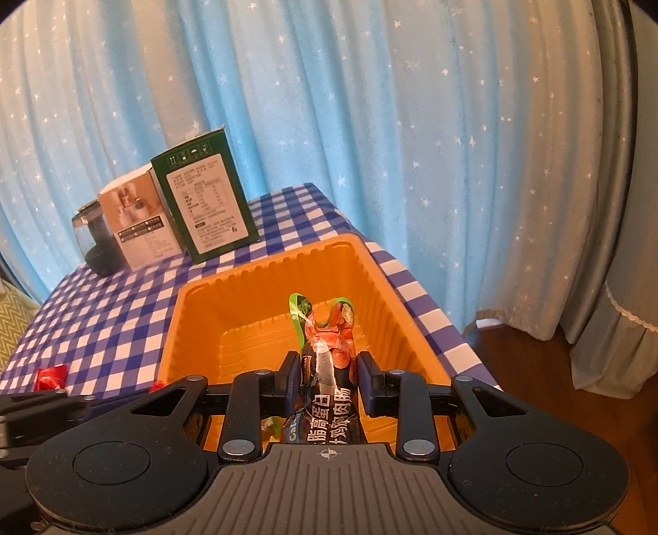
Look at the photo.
The range offset of the spot at (446, 169) beyond the spot at (267, 400) is six hundred thirty-eight millimetres.
The spot at (467, 331) lies at roughly one thousand one hundred forty-six millimetres from the camera.
The spot at (380, 428) sits two hundred twenty-five millimetres from the camera.
Looking at the spot at (479, 323) and the spot at (328, 243), what sits nearer the lens is the spot at (328, 243).
As the crow flies, the spot at (380, 428) to the spot at (267, 400) is one hundred sixty-eight millimetres.
